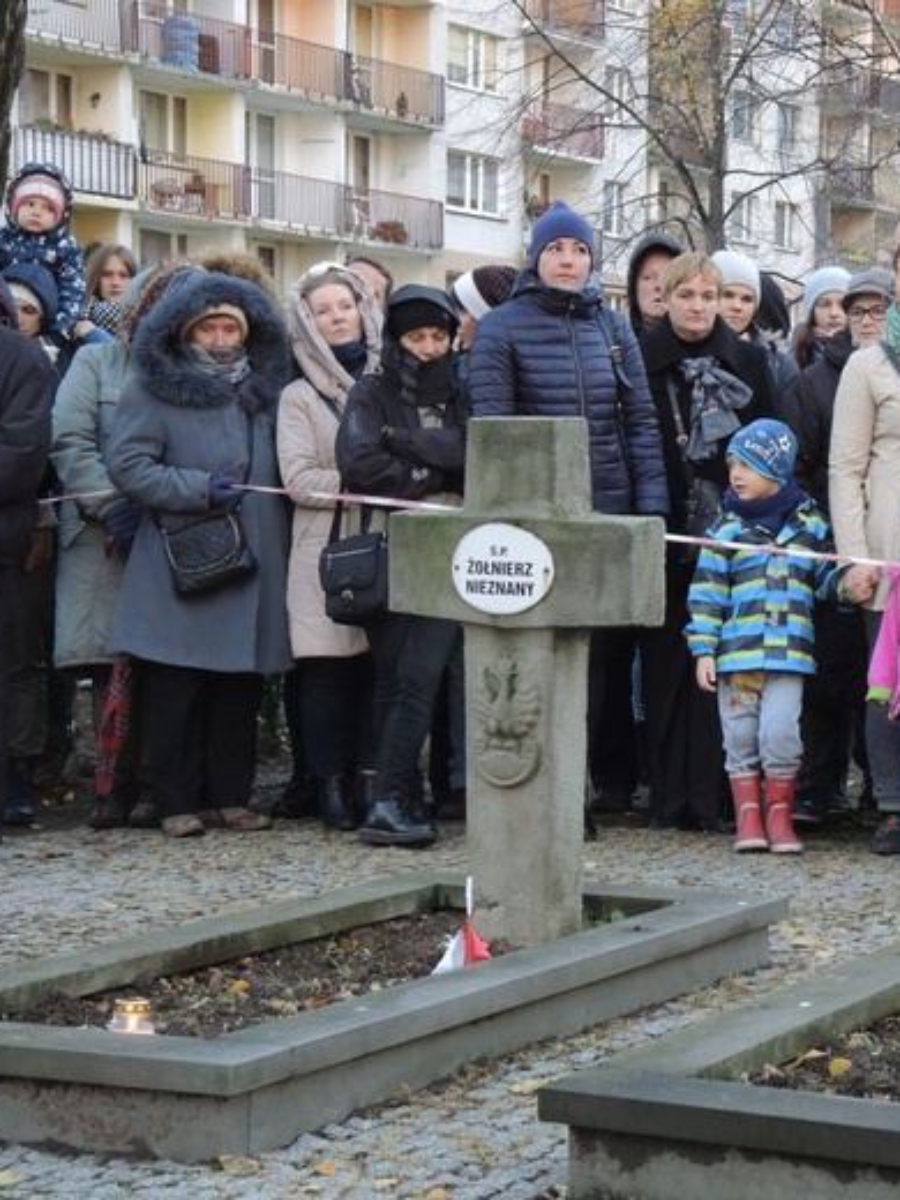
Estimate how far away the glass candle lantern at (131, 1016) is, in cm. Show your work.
Edges: (106, 1025), (155, 1026)
Actual size ~ 12.8 cm
Apparent size = sqrt((155 - 106)**2 + (1026 - 1025)**2) = 49 px
Focal length ~ 2570 px
Depth = focal length * actual size / apparent size = 2570 * 12.8 / 49 = 671.3 cm
